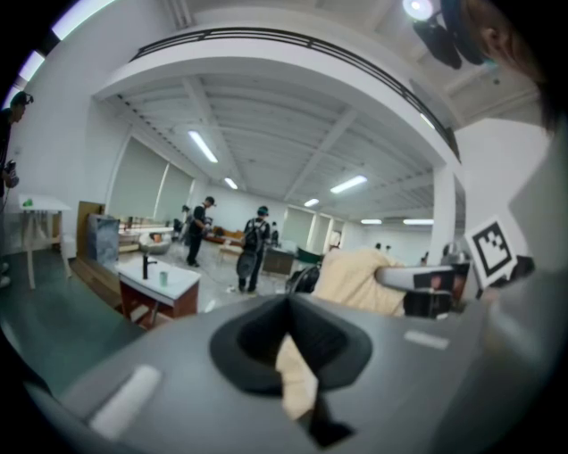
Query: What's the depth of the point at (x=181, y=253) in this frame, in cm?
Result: Approximately 315.4cm.
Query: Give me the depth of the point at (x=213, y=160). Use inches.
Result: That's 107.5in.
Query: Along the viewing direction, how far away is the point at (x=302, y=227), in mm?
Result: Its depth is about 5645mm.
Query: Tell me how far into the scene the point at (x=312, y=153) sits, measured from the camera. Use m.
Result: Around 2.427m.
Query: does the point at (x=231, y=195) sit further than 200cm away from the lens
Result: yes
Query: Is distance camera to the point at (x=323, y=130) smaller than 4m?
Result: yes
